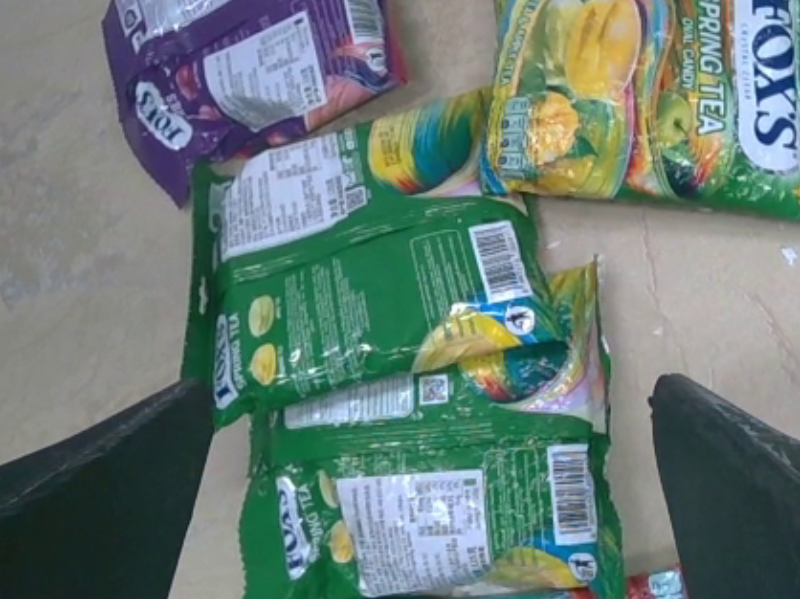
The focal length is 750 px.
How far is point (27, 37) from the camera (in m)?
0.43
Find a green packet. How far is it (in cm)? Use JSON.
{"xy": [454, 481], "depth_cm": 28.6}
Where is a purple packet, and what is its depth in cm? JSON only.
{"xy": [251, 41], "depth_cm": 36.3}
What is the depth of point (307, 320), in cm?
30.6
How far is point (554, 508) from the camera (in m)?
0.28
